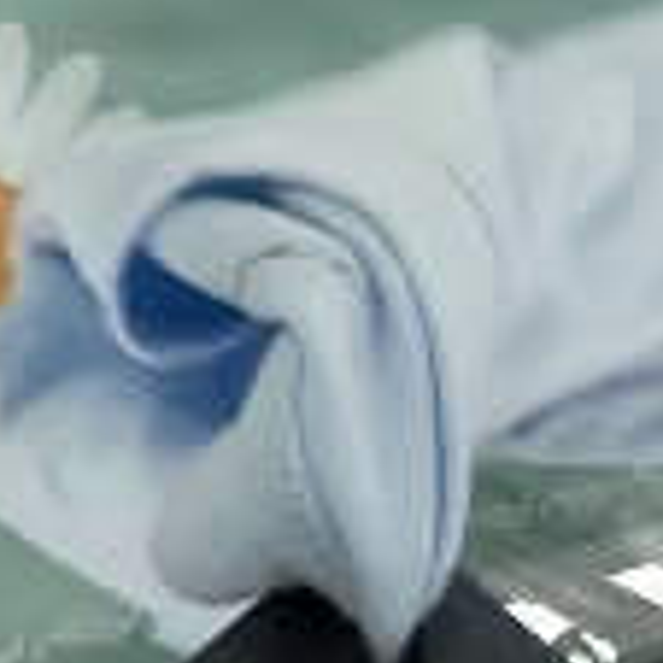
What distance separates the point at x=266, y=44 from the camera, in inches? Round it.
17
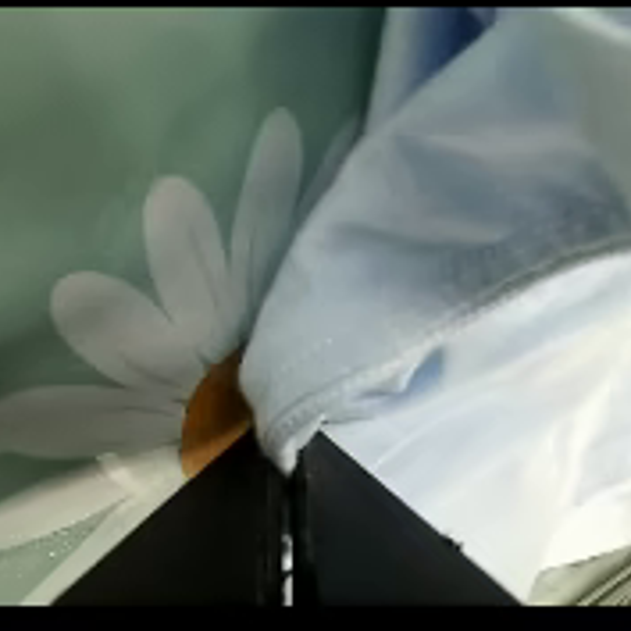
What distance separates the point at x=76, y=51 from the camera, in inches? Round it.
4
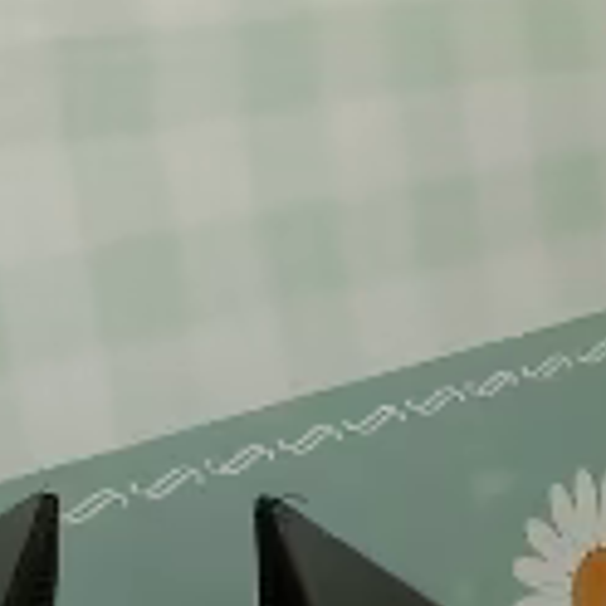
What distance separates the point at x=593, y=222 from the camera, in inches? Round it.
23
